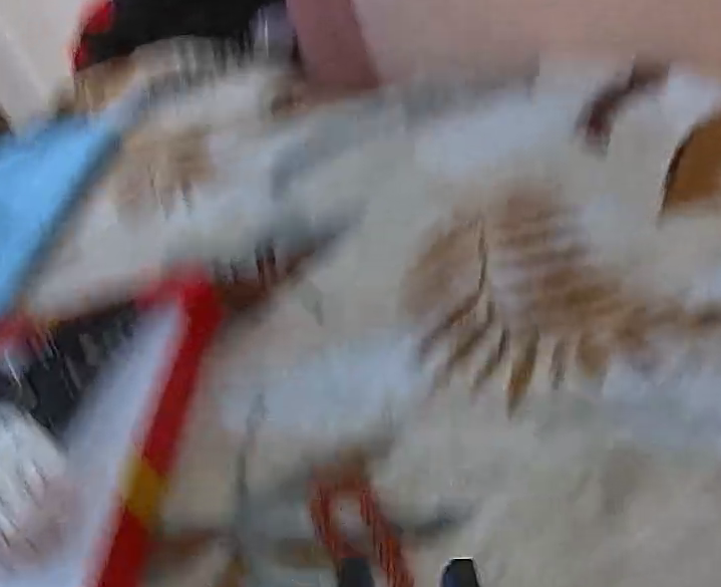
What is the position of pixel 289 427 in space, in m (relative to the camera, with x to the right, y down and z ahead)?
(-0.033, 0.061, 0.275)

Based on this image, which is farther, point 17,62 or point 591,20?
point 17,62

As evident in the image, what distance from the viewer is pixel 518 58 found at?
0.487m

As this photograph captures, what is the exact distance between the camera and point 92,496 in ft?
0.912

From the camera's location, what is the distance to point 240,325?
1.127 feet

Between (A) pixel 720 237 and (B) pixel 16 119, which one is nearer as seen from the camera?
(A) pixel 720 237

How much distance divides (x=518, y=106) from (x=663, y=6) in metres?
0.150

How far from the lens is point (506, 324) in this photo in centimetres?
27.6

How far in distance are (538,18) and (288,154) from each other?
0.766 ft

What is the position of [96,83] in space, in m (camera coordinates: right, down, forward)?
(-0.350, -0.293, 0.741)

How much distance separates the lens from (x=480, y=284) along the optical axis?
0.301 m

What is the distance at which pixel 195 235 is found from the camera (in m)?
0.445

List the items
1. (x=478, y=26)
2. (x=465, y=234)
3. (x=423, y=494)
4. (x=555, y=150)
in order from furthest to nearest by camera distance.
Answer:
1. (x=478, y=26)
2. (x=555, y=150)
3. (x=465, y=234)
4. (x=423, y=494)

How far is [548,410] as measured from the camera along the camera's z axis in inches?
9.17

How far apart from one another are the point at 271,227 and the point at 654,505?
11.83 inches

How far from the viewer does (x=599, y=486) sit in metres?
0.203

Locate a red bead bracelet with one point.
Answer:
(356, 526)

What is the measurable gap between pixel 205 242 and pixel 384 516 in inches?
10.54
